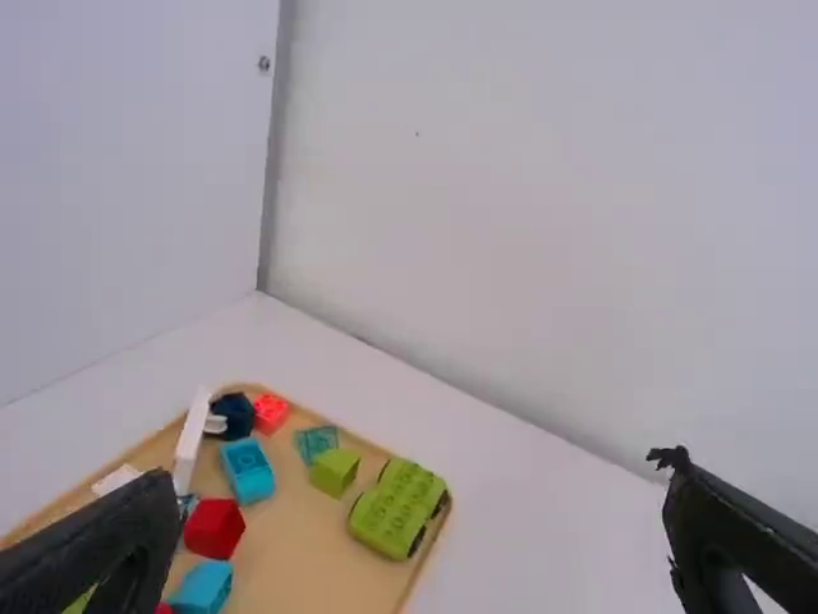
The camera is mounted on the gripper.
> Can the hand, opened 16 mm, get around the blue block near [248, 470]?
no
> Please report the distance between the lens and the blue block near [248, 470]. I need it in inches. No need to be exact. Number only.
17
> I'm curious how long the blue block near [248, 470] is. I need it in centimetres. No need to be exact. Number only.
6
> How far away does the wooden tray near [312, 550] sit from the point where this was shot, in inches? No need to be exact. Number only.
16
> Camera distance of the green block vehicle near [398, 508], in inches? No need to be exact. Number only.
17
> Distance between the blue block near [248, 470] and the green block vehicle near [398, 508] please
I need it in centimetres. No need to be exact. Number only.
13
